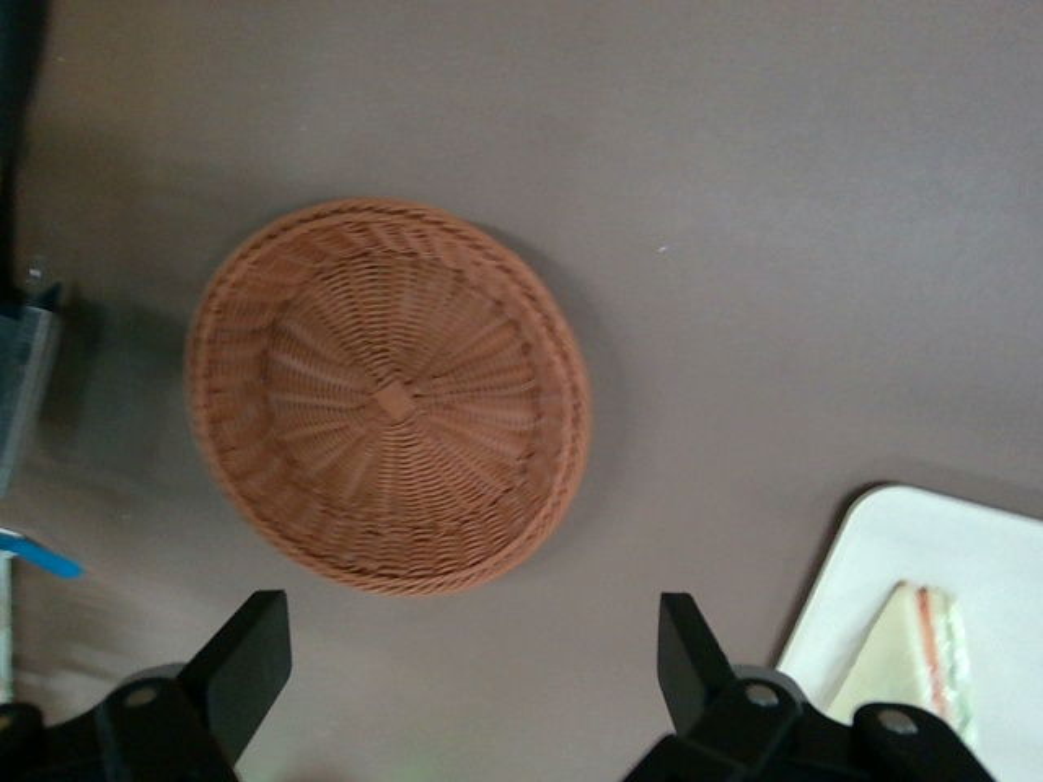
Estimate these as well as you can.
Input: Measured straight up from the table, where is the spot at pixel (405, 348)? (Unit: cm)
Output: 1.8
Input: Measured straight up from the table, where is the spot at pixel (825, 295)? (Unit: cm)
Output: 0.0
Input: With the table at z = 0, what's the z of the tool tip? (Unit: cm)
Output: 32.2
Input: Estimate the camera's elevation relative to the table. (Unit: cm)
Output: 45.9
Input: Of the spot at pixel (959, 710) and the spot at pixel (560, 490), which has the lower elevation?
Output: spot at pixel (959, 710)
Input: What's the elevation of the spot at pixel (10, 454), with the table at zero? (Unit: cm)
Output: 9.4
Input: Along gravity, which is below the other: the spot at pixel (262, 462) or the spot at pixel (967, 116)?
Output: spot at pixel (967, 116)
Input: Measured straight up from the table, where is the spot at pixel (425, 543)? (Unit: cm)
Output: 2.6
